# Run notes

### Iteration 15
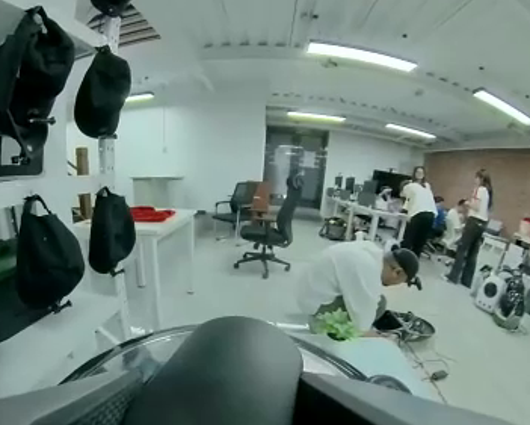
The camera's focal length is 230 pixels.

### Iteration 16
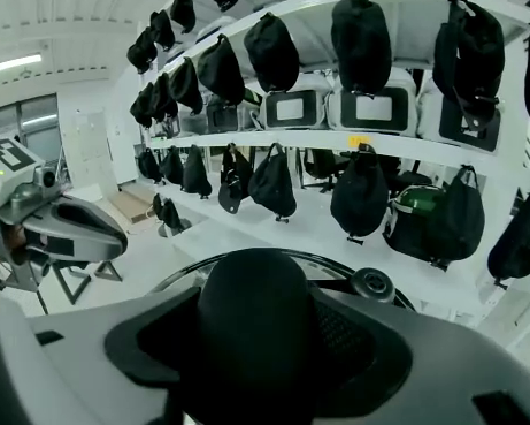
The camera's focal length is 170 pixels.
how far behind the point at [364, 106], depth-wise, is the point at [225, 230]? 1.07 meters
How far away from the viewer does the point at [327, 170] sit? 1.83 meters
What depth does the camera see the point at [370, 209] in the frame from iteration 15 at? 3.80 meters
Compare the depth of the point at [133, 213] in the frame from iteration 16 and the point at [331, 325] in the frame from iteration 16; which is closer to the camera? the point at [331, 325] in the frame from iteration 16
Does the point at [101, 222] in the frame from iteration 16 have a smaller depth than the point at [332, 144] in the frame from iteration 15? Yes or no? yes
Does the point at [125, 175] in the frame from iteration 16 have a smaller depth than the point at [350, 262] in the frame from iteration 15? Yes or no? no
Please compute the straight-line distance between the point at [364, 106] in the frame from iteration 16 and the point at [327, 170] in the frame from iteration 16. 1.37 meters
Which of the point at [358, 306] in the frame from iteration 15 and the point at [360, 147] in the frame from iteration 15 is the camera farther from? the point at [360, 147] in the frame from iteration 15
